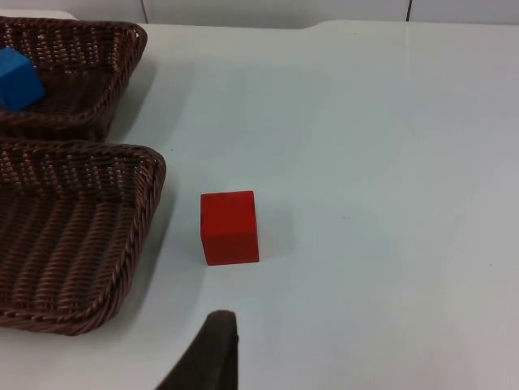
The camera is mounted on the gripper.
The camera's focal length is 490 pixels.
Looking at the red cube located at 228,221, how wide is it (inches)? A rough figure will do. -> 2 in
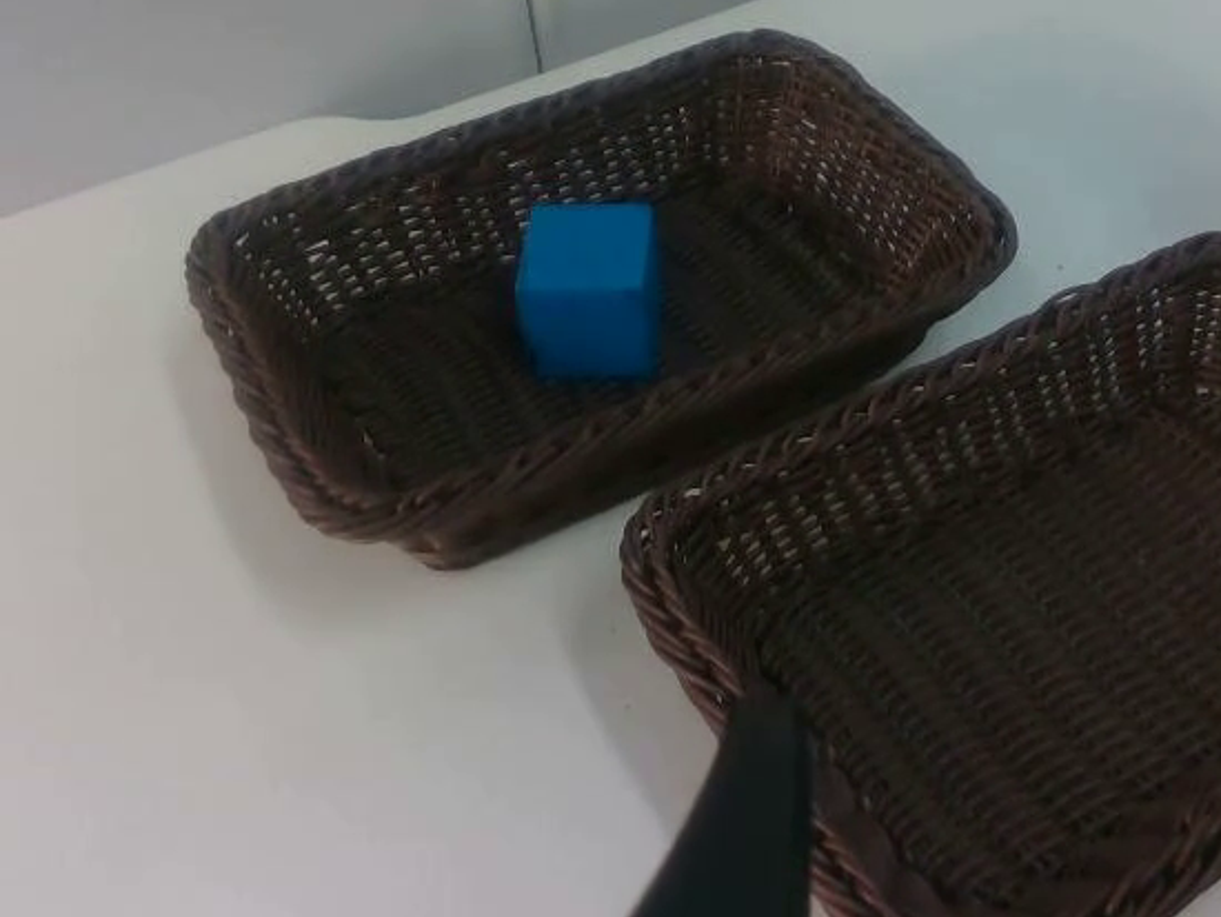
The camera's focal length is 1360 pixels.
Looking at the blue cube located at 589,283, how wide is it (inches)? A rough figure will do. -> 2 in
